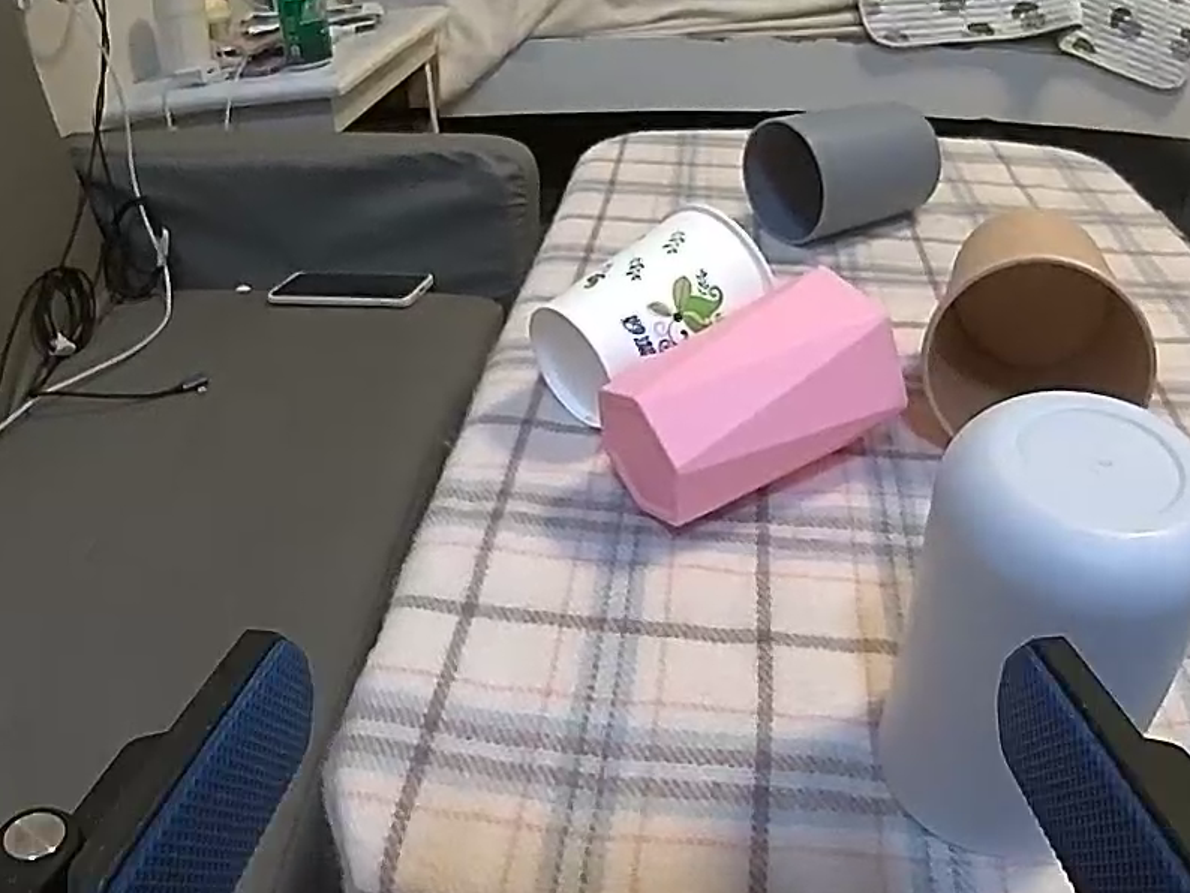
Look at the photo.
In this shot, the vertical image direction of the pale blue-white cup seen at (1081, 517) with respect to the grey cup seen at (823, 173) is down.
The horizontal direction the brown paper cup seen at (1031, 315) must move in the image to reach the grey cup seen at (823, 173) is left.
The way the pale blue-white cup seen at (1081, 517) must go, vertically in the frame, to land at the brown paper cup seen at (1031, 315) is up.
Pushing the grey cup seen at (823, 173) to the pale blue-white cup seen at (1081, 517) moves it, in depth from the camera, closer
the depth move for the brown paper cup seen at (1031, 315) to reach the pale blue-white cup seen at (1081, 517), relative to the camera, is closer
